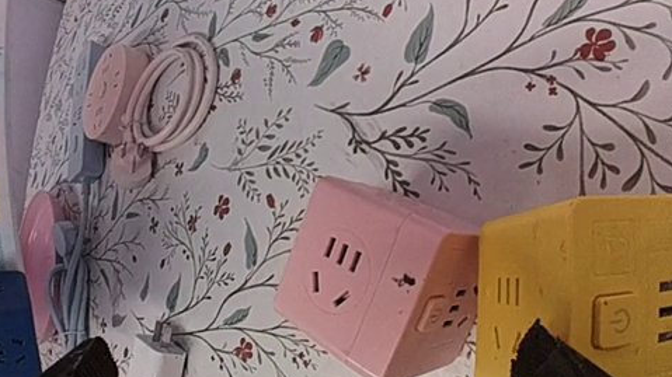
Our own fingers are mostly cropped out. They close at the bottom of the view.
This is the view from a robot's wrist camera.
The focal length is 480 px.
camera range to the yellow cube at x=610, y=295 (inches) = 3
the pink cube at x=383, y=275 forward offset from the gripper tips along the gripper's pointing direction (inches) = 2
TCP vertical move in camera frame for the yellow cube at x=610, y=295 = up
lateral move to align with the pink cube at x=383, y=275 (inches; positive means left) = -1
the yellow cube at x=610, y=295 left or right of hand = right
